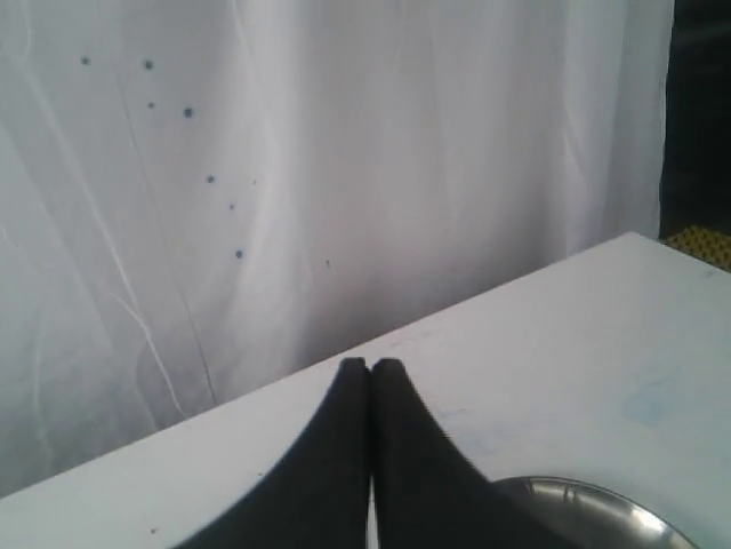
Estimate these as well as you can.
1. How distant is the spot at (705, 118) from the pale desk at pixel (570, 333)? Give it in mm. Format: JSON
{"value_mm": 599}
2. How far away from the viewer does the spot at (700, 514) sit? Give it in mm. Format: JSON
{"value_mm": 511}
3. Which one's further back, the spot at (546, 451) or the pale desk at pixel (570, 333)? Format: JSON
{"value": "pale desk at pixel (570, 333)"}
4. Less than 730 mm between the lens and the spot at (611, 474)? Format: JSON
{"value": true}
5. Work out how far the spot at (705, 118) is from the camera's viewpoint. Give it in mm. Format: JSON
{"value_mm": 1071}
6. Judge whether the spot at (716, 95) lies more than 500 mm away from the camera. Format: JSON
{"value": true}
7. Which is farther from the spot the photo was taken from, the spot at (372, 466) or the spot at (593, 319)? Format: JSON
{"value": "spot at (593, 319)"}
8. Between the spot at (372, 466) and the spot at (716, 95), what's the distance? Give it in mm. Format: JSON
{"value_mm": 1212}
